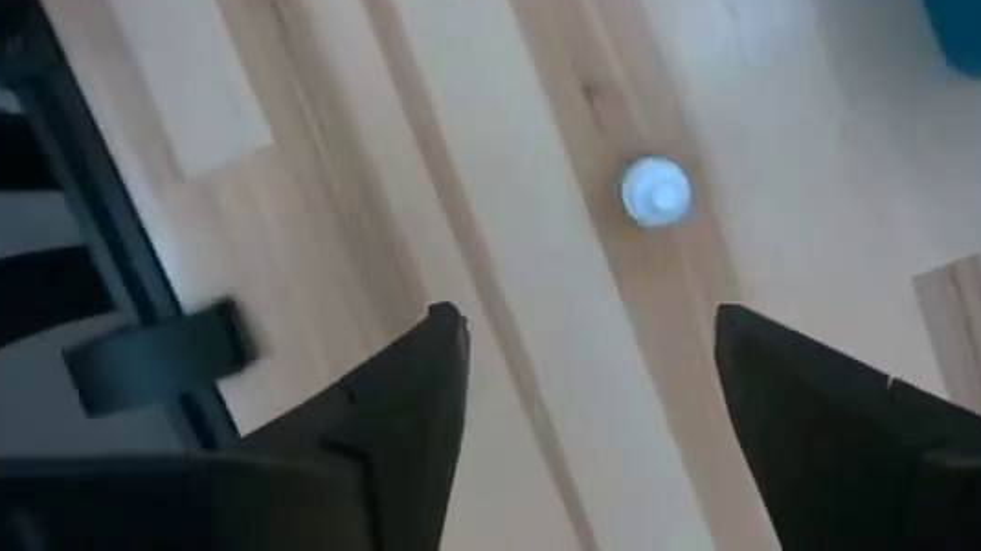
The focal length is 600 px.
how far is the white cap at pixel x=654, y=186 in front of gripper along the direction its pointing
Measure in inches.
About 1.9 in.
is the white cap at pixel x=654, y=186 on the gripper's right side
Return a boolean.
True
